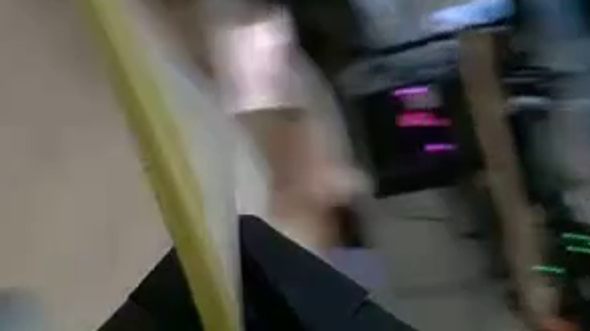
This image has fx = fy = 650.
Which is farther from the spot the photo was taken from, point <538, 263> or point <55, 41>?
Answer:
point <538, 263>
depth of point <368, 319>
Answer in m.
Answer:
0.07
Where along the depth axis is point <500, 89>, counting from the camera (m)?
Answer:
3.22
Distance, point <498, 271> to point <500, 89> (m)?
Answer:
0.93
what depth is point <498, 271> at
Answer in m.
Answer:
3.52
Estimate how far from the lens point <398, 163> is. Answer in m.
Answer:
3.39
